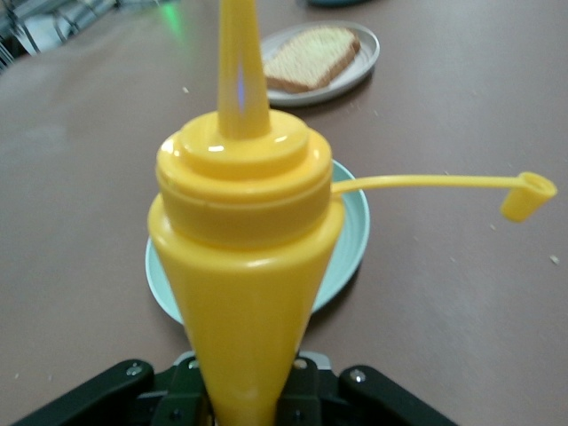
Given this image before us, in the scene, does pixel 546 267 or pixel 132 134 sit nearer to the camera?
pixel 546 267

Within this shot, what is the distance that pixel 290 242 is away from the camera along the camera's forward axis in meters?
0.067

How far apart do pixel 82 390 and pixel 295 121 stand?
0.101m

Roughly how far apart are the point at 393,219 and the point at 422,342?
0.108 m

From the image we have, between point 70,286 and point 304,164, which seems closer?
point 304,164

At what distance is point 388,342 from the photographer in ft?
0.783

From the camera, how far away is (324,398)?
105mm

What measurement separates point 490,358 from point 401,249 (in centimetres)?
9.7

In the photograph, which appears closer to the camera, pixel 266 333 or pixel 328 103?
pixel 266 333

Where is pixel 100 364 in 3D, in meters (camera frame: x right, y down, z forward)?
(-0.150, 0.121, 0.275)

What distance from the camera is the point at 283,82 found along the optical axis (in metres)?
0.453

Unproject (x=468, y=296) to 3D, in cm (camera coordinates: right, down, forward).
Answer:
(13.1, 5.9, 24.6)

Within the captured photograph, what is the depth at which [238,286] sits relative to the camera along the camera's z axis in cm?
6.5

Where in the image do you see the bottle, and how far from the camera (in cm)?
(239,266), 6.4 cm

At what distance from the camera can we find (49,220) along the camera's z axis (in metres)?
0.408

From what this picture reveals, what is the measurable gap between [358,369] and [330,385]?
0.43 inches

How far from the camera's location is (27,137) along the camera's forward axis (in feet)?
1.818

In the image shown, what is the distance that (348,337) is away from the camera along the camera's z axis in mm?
246
